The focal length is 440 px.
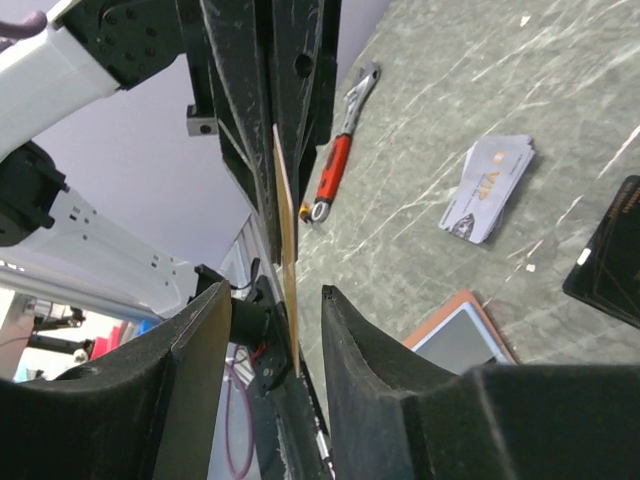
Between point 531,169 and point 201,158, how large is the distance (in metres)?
0.565

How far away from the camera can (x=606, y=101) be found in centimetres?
33.3

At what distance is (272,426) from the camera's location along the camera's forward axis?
0.530m

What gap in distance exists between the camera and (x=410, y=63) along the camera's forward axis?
0.581 meters

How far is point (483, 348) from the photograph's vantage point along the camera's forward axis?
328 mm

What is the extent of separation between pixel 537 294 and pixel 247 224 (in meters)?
0.627

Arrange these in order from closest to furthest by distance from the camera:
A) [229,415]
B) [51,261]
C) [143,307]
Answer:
[229,415] < [51,261] < [143,307]

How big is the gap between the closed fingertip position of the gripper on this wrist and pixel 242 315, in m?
0.465

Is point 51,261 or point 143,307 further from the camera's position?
point 143,307

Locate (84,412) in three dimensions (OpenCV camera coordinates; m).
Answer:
(-0.025, 0.018, 0.044)

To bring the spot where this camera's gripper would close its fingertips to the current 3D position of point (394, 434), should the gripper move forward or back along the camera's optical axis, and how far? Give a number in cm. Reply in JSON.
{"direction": "back", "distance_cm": 9.8}

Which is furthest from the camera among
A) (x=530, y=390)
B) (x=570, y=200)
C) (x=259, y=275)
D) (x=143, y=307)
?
(x=143, y=307)

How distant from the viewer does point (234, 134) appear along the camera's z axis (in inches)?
8.19

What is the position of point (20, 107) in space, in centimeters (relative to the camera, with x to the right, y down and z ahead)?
(-22.0, -9.7, 30.1)

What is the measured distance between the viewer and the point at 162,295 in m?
0.513

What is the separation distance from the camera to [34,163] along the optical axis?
402 mm

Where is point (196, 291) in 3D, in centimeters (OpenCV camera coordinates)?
(-15.7, 6.5, 54.1)

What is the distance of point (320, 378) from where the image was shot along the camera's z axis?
49.5 cm

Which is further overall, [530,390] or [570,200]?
[570,200]

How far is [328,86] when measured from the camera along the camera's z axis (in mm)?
218

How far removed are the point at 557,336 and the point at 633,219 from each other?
8.8 centimetres

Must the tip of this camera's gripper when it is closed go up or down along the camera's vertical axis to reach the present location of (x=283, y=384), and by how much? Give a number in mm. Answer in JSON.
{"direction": "down", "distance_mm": 165}

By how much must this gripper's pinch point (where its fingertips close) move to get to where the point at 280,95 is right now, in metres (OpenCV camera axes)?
(-0.001, -0.078, 0.030)

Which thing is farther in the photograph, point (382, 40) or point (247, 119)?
point (382, 40)

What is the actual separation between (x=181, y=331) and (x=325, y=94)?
0.525ft

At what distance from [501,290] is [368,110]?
370 mm

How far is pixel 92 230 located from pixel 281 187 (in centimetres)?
35.3
